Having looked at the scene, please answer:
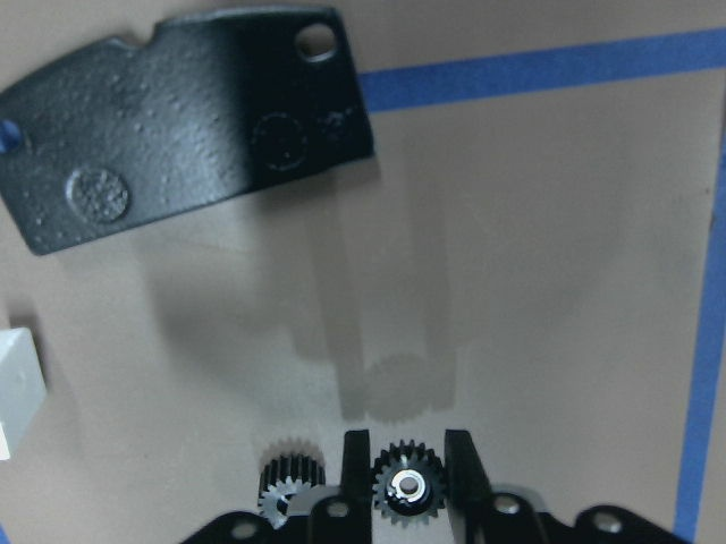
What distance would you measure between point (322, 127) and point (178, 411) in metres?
0.102

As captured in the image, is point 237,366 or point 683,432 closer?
point 237,366

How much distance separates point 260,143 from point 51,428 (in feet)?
0.380

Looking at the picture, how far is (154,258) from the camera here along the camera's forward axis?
0.485 ft

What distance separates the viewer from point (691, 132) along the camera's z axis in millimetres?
149

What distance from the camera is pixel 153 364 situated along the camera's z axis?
0.161 meters

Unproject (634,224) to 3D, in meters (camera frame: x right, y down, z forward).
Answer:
(0.078, -0.014, 0.158)

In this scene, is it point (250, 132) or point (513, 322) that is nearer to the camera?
point (250, 132)

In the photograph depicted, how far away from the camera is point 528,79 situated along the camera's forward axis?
139mm

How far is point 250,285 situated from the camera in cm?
15.3

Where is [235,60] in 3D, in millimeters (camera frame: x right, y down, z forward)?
(-32, -49, 123)

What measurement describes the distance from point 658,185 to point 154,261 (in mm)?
146

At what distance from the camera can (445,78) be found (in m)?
0.136

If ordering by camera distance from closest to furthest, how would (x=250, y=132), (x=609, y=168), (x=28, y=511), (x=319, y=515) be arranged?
(x=319, y=515) → (x=250, y=132) → (x=609, y=168) → (x=28, y=511)

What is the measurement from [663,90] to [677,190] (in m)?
0.030

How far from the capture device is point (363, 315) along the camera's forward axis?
0.161 m

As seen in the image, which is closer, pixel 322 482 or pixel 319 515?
pixel 319 515

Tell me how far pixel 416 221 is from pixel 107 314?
93 millimetres

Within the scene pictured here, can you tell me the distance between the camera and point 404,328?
164 millimetres

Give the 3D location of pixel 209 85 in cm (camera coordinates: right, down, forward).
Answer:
(-3.8, -4.3, 12.4)

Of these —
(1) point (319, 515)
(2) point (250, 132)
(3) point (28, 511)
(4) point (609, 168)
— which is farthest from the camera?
(3) point (28, 511)

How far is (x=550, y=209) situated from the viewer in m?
0.154

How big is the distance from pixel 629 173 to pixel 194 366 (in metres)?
0.141
